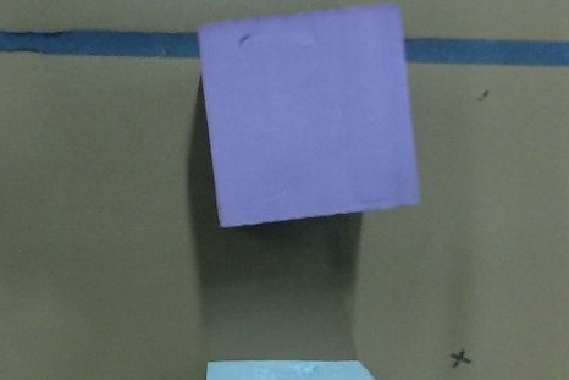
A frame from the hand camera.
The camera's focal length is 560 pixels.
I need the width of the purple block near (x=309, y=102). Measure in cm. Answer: 6.7 centimetres
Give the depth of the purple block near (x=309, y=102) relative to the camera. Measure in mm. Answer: 190 millimetres
